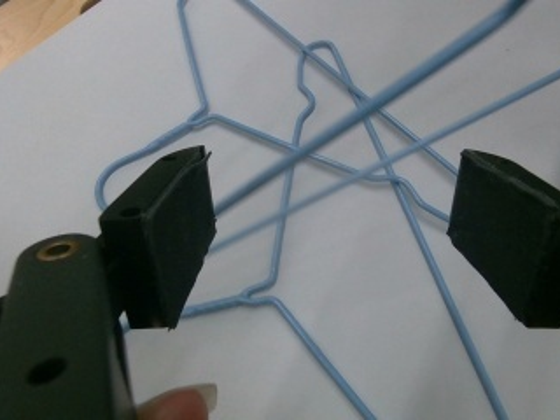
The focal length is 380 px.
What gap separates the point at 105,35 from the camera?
33.7 centimetres

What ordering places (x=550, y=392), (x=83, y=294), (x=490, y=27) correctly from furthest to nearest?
(x=490, y=27)
(x=550, y=392)
(x=83, y=294)

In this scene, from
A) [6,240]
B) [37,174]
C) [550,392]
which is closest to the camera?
[550,392]

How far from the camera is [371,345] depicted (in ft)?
0.696

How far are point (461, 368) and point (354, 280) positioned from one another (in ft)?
0.252

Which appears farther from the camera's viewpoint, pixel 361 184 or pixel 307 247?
pixel 361 184

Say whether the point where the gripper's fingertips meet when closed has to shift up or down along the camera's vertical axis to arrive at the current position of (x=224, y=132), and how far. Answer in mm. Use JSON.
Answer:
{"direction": "up", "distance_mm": 53}

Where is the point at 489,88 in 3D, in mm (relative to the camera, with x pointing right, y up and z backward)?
(177, 103, -307)

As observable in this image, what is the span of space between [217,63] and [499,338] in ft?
0.945

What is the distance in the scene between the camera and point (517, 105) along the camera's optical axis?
297 mm

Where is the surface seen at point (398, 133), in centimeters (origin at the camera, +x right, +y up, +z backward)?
(9.1, 5.8, -28.4)

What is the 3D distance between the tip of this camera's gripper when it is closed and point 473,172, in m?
0.040

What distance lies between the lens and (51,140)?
0.283m

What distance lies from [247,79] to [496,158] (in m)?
0.247

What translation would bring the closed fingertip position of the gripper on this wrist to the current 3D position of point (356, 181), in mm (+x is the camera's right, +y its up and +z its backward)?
(40, 16, -157)

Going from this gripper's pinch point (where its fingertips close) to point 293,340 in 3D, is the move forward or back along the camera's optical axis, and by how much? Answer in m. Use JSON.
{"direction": "forward", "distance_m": 0.108}

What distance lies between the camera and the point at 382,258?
0.778 ft

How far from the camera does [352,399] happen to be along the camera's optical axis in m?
0.198

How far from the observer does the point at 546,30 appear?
340 millimetres

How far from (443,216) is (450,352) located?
8.8cm

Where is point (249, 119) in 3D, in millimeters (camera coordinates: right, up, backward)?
(-23, 68, -291)

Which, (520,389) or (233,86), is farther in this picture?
(233,86)

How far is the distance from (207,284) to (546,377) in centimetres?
20.3

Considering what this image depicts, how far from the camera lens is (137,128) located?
28.8 centimetres

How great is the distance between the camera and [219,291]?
22.9 centimetres

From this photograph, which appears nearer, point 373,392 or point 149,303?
point 149,303

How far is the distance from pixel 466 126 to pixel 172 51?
0.249m
